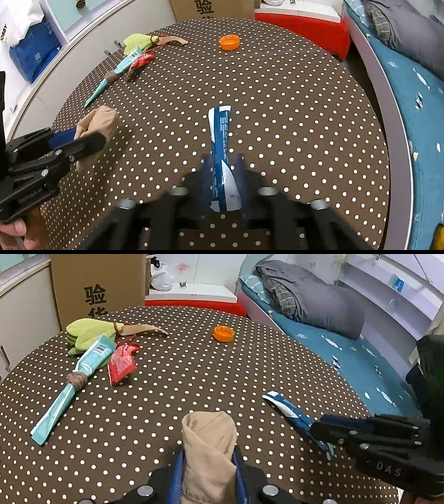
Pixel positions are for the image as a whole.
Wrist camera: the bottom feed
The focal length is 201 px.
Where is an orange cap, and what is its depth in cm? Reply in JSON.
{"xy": [223, 333], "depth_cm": 28.2}
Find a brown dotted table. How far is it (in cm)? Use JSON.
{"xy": [171, 396], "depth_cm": 20.4}
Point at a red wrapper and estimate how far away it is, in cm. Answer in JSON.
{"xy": [121, 363], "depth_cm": 19.5}
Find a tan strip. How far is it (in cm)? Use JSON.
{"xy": [145, 329], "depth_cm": 25.9}
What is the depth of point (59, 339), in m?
0.241
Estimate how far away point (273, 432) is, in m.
0.192
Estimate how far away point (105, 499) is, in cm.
12.5
